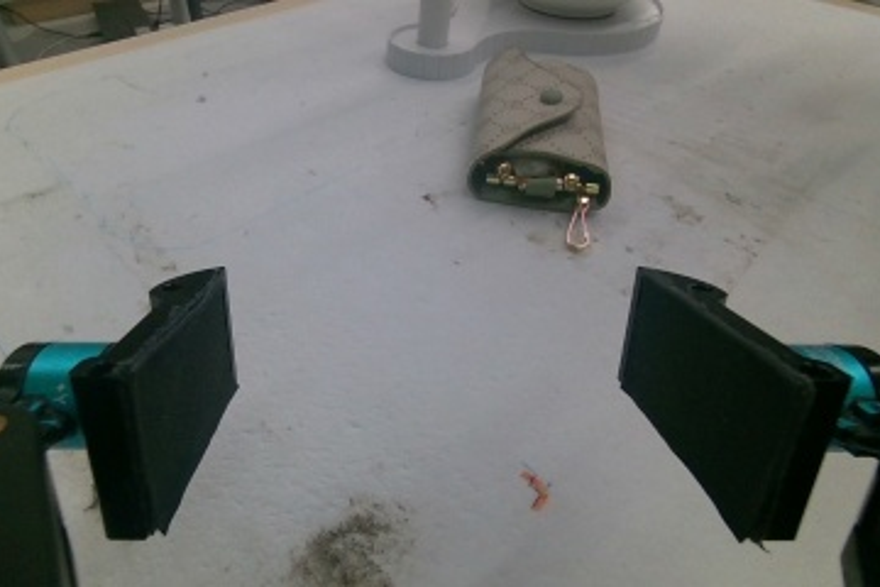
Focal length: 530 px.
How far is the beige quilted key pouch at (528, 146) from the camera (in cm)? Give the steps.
Actual size ≈ 5.8 cm
Edge pixels: (474, 139), (605, 157)
Size in the image = √((605 − 474)² + (157 − 139)²) = 132 px
Depth = focal length × actual size / size in the image = 530 × 5.8 / 132 = 23.3 cm
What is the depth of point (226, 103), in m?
0.303
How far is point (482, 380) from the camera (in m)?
0.174
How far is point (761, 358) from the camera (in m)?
0.071
